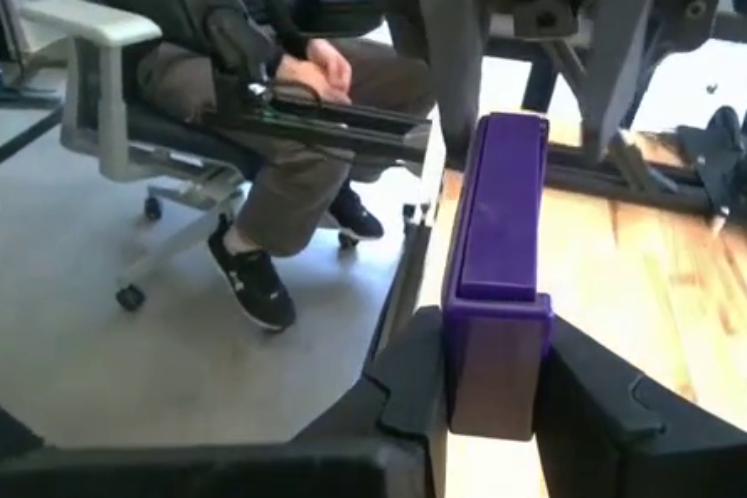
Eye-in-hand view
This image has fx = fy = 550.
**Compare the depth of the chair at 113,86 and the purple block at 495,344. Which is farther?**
chair

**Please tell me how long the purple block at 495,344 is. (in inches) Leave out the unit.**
2.6

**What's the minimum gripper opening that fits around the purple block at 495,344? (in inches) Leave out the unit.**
0.5

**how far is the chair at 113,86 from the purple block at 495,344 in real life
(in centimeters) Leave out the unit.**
116.6

